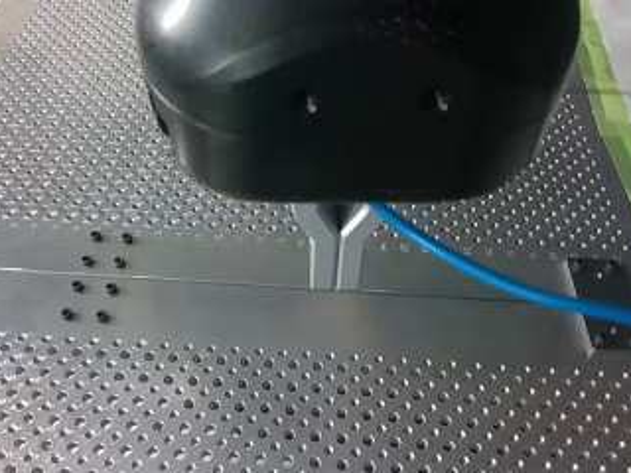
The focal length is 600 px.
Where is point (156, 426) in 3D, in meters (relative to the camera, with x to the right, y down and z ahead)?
(-0.123, 0.147, 0.455)

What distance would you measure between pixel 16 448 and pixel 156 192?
28.1cm

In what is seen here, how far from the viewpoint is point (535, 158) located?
0.68 m

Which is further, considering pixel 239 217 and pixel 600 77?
pixel 600 77

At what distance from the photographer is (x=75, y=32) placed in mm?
812

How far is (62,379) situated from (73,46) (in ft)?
1.63

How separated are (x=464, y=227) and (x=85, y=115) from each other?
1.469 feet

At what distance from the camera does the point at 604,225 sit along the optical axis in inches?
24.29

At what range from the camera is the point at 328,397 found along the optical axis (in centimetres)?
47.7

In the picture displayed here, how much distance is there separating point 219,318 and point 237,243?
0.09 meters

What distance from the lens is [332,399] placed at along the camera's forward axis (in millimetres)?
477

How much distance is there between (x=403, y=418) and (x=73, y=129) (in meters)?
0.48

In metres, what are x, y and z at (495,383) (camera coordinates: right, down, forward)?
(0.147, 0.120, 0.492)

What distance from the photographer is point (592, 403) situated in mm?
485

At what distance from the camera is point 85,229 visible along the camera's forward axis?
58.1 cm

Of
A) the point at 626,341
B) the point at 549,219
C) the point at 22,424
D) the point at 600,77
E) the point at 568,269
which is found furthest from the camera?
the point at 600,77

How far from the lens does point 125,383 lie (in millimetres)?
475

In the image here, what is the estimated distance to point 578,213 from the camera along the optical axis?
2.054 ft

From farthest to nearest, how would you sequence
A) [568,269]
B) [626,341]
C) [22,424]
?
[568,269] → [626,341] → [22,424]

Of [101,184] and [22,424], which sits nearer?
[22,424]

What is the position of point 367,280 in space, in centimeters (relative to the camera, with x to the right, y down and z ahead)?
(4.8, 4.1, 55.6)

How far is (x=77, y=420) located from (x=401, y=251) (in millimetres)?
322

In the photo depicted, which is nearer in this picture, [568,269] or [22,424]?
[22,424]
